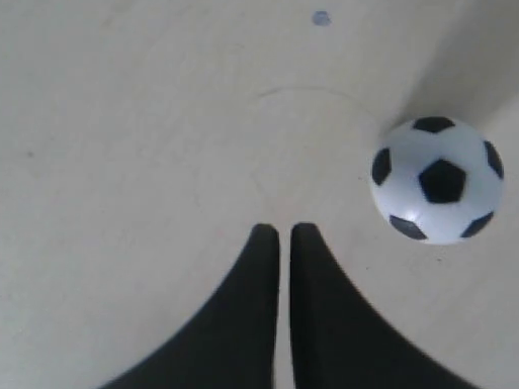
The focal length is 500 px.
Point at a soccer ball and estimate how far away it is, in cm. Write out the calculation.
Location: (437, 180)
Edges: (383, 147), (493, 214)
Span in the image = √((493 - 383)² + (214 - 147)²) = 129 px
Real span ≈ 3.2 cm
Depth = focal length × real span / span in the image = 500 × 3.2 / 129 = 12.4 cm
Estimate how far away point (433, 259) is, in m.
0.177
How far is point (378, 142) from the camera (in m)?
0.152
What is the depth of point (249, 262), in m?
0.096
